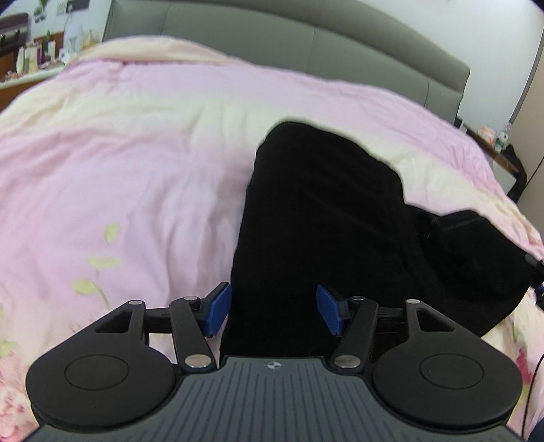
camera to the point at column 166, row 276 longer than camera to the grey padded headboard seen at column 306, row 41?
no
camera to the point at column 420, row 71 longer than camera to the point at column 147, row 148?
yes
camera to the point at column 205, row 168 longer than camera to the point at column 194, row 271?
yes
camera to the point at column 183, row 71 longer than camera to the point at column 141, row 95?
yes
Can you estimate how far the point at column 147, row 148 is from the grey padded headboard seen at column 306, row 41 (millimetres)?
It's about 1044 mm.
